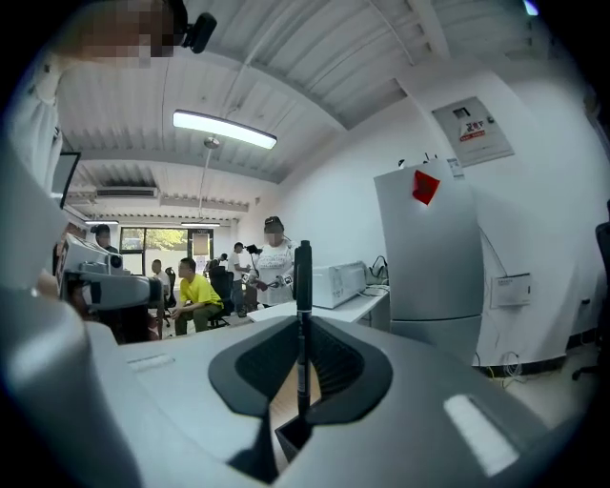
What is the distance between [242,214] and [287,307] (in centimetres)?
435.2

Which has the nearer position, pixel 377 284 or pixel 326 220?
pixel 377 284

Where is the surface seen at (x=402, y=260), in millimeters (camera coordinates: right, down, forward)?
(507, 88, 676)

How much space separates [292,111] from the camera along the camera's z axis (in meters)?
1.44

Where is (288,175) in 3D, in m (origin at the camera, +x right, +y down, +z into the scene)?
(-0.355, -1.331, 2.644)

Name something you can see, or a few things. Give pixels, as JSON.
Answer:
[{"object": "pen holder", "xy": [289, 435]}, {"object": "black marker", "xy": [302, 287]}]

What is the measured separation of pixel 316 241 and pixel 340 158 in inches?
47.22

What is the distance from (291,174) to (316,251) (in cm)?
156.6

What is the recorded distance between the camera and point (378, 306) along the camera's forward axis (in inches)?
50.59

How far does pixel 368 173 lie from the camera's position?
146.1 centimetres

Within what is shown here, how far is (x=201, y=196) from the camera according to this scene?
281.5 cm

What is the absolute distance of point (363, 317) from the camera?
134.3cm

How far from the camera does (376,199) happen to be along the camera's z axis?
1417 millimetres

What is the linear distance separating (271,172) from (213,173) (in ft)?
3.85

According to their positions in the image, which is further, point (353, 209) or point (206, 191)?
point (206, 191)

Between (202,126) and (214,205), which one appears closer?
(202,126)

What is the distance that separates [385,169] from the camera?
1307mm

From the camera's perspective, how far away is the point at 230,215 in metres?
4.62
